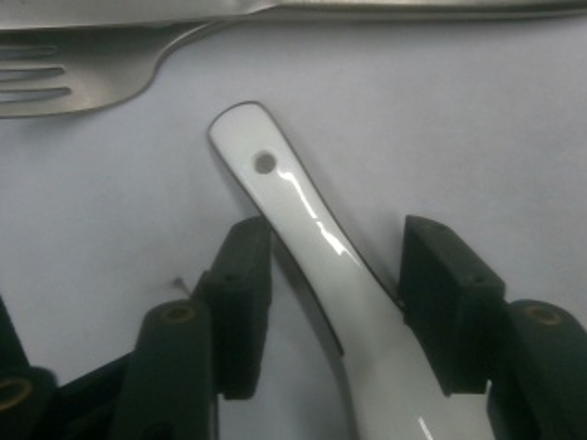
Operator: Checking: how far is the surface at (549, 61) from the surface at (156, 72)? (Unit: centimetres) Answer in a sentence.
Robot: I get 11.1 centimetres.
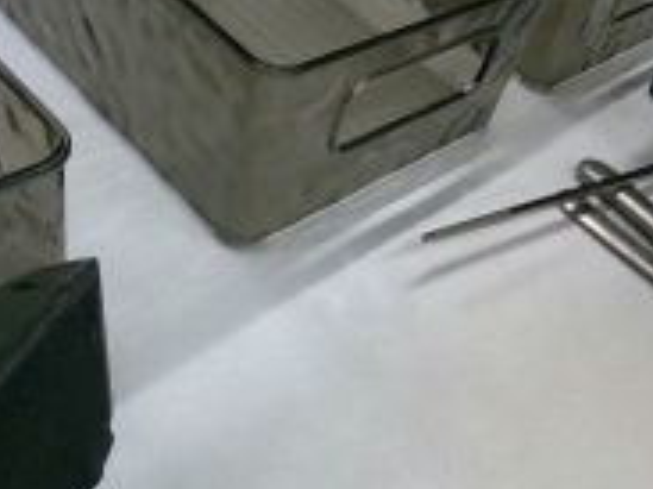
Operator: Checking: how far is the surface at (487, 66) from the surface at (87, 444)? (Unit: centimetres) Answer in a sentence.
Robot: I get 24.9 centimetres.
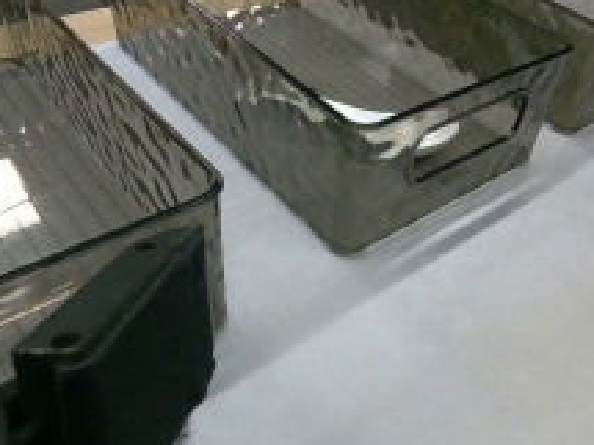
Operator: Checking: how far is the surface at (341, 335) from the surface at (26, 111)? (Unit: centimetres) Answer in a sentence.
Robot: I get 23.1 centimetres.
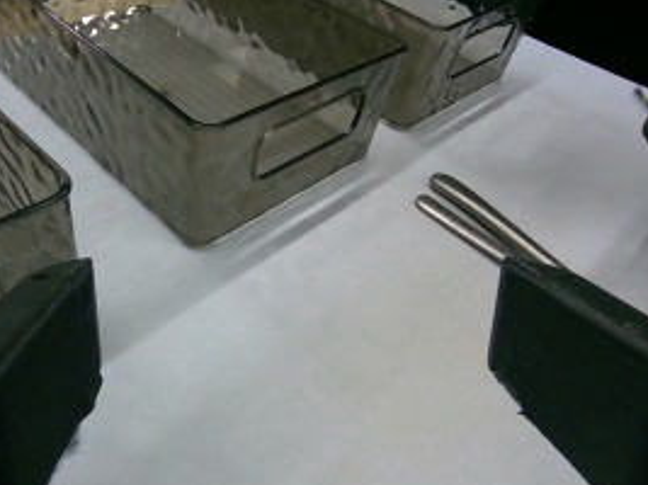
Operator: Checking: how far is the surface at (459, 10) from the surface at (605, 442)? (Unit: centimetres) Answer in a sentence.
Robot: I get 46.4 centimetres.
